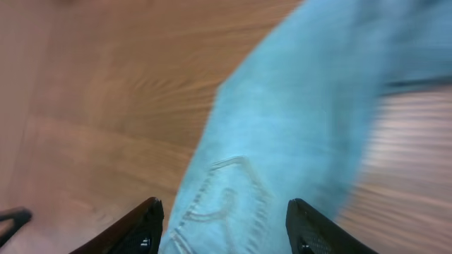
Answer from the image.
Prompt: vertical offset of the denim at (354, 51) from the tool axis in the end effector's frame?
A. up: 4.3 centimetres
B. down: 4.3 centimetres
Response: A

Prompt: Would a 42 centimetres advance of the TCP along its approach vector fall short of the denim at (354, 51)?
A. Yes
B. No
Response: B

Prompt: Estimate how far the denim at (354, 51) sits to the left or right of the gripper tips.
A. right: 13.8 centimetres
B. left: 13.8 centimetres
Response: A

